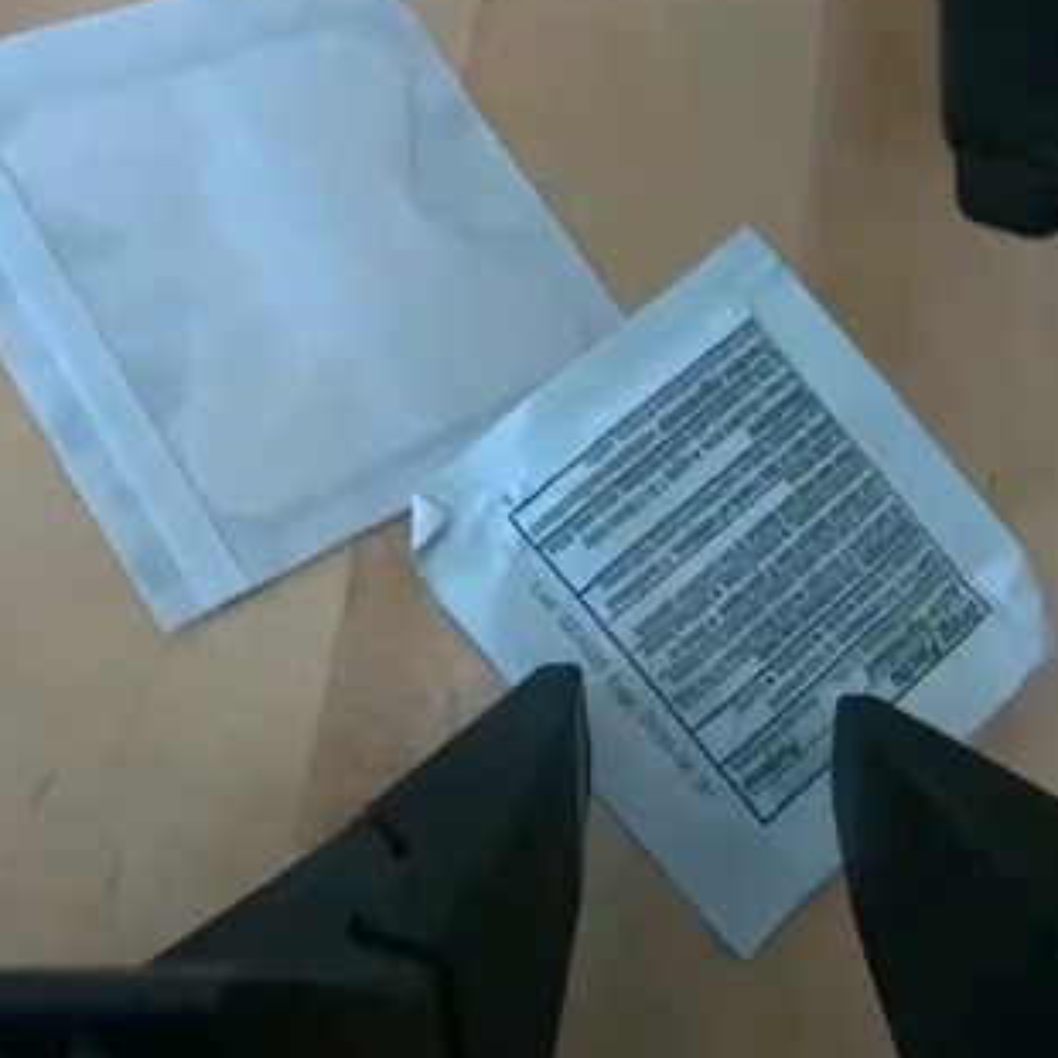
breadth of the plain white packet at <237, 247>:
5.9 centimeters.
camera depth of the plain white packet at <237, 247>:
11.4 centimeters.
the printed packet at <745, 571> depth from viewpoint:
11.8 centimeters.
